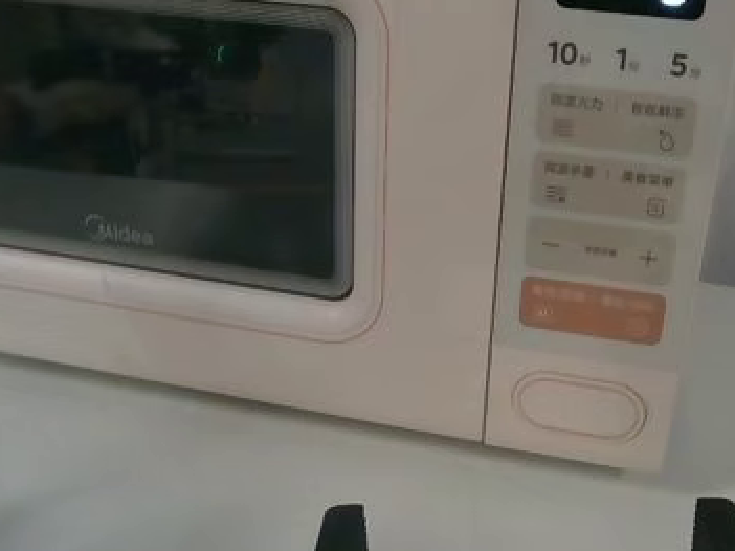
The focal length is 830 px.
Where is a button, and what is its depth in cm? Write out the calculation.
Position in the image: (602, 409)
Endpoints: (513, 395), (643, 417)
Size in the image = sqrt((643 - 513)**2 + (417 - 395)**2) = 132 px
Real size ~ 5.7 cm
Distance = focal length * real size / size in the image = 830 * 5.7 / 132 = 35.8 cm
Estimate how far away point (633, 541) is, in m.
0.34
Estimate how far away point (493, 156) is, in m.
0.33
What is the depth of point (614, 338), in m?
0.34
